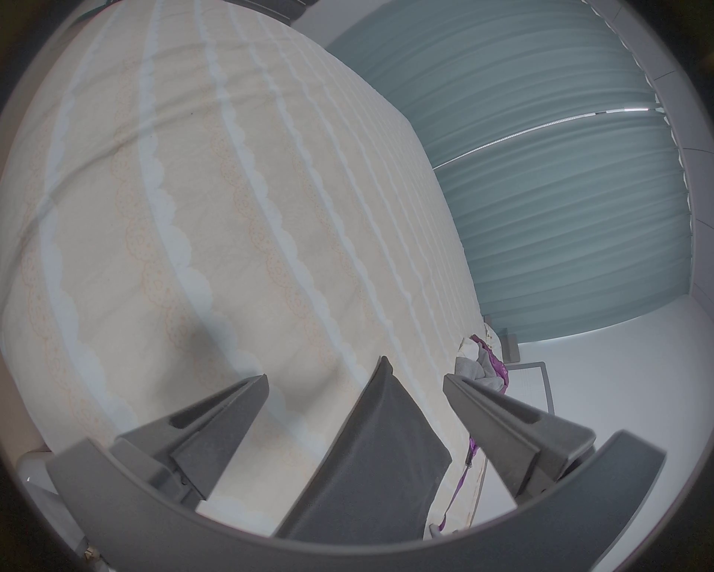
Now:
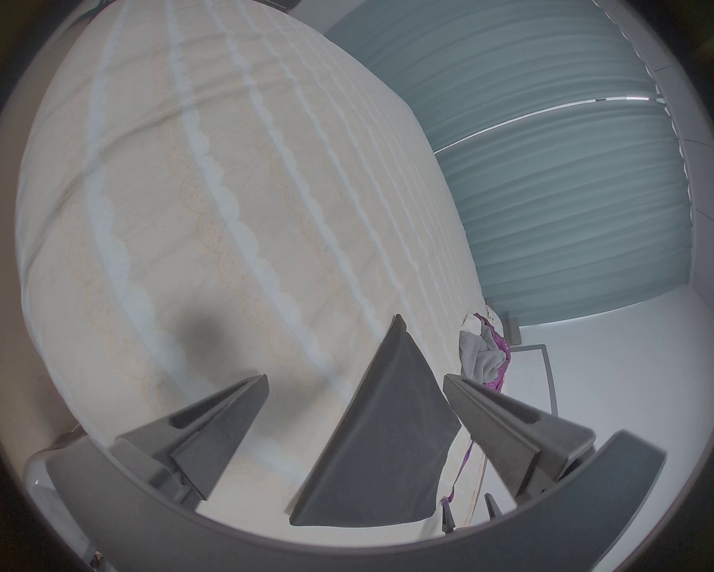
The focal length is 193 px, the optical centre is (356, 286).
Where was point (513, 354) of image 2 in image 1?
[511, 374]
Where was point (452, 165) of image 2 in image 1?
[452, 181]
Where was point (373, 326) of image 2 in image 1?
[354, 372]
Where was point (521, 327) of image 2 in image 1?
[520, 344]
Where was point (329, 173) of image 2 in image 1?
[309, 198]
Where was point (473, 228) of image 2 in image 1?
[472, 244]
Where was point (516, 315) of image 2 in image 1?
[515, 331]
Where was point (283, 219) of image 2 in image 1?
[244, 260]
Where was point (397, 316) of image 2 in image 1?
[383, 359]
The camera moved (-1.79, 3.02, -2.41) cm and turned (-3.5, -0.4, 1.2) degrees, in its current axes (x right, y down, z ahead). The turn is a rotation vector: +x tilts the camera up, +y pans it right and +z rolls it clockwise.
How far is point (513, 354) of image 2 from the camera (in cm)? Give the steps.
Same point in image 1: (511, 374)
Lens distortion: too large to triangulate
Depth by eye: about 122.6 cm
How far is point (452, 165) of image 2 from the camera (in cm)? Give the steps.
Same point in image 1: (452, 181)
Lens distortion: too large to triangulate
Depth by eye: about 118.8 cm
